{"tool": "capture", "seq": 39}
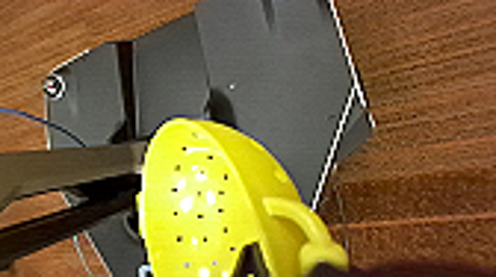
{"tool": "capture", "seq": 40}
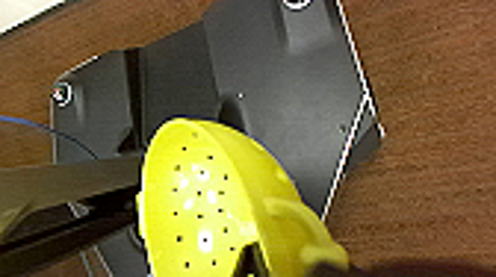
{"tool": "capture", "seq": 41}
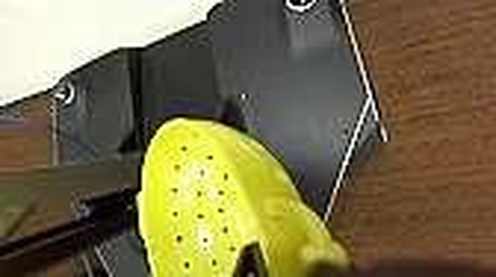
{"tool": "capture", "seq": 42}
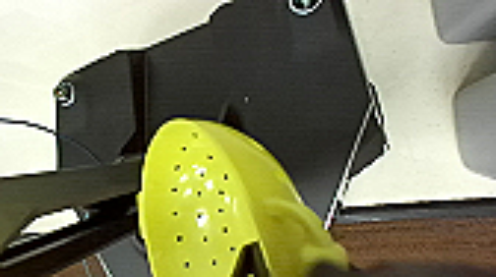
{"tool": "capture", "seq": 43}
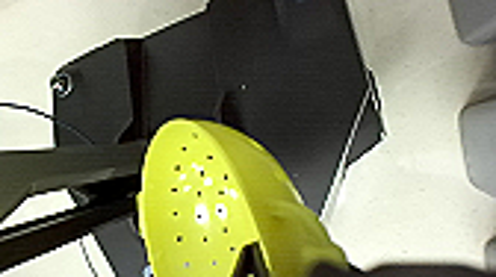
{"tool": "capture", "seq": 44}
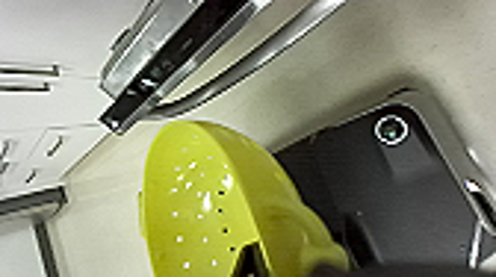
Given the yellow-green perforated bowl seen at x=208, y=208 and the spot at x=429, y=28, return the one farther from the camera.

the spot at x=429, y=28

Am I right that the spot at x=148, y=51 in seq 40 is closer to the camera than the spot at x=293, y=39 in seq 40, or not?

no

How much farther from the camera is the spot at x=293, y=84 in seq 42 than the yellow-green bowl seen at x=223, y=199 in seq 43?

21.7 centimetres

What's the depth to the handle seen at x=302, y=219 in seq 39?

11.4 centimetres

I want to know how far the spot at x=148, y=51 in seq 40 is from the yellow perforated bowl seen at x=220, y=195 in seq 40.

49.7 centimetres

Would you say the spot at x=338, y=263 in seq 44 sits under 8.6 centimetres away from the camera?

no

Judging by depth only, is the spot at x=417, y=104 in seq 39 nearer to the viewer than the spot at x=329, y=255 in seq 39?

no

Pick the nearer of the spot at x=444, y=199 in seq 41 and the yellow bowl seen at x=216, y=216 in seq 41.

the yellow bowl seen at x=216, y=216 in seq 41

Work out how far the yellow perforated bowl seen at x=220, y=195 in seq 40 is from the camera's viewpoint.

20.7 centimetres

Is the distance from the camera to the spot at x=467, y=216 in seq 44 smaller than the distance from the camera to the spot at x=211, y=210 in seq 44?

no

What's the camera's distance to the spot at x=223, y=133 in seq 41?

17.8 centimetres

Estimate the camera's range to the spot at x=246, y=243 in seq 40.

19.6 centimetres

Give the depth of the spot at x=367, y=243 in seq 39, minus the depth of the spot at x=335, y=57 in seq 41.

25.2 centimetres

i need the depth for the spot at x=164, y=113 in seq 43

53.8 centimetres

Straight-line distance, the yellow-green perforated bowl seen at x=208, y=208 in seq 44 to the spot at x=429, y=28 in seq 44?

77.3 centimetres

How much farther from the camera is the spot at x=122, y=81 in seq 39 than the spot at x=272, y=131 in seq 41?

12.6 centimetres

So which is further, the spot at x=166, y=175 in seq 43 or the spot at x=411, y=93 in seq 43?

the spot at x=411, y=93 in seq 43

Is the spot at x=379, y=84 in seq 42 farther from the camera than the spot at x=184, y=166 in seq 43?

yes

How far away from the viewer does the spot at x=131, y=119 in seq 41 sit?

53.5 centimetres

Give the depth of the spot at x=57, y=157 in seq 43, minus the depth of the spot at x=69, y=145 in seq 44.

-143.9 centimetres

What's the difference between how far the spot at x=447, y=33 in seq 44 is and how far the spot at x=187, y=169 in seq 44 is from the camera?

46.3 centimetres

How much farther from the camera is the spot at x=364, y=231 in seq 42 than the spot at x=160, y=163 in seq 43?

45.6 centimetres

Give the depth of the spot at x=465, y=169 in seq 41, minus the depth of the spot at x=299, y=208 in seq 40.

43.5 centimetres

